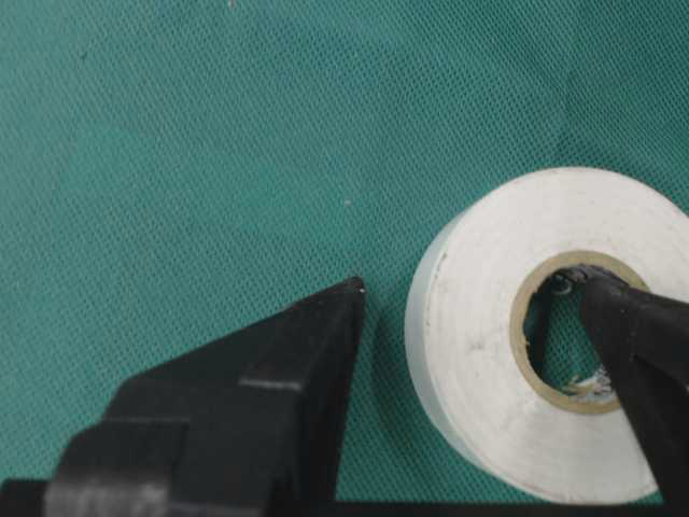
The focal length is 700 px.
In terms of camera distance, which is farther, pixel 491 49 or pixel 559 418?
pixel 491 49

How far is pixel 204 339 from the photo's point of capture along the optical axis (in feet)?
0.525

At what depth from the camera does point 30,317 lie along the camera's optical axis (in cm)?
15.5

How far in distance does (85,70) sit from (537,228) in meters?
0.109

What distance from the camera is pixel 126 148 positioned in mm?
162

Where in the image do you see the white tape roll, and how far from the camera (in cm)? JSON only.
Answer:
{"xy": [538, 335], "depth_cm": 16.7}

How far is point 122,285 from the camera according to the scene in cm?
15.9

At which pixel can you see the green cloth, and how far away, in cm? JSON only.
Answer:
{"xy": [194, 139], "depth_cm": 16.4}

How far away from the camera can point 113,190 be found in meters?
0.160

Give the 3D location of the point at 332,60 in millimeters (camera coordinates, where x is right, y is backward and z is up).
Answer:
(-2, -171, 51)

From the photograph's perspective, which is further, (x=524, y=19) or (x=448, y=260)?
(x=524, y=19)

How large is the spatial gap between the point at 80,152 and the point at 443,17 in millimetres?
94

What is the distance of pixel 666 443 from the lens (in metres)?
0.130

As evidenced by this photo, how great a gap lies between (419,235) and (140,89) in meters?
0.074

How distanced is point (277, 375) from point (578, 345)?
0.099 m

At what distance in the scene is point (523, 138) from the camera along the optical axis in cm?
17.6

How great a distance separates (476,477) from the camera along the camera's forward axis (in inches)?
6.51

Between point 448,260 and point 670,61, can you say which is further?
point 670,61

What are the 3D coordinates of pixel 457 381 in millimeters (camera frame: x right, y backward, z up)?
(25, -147, -24)
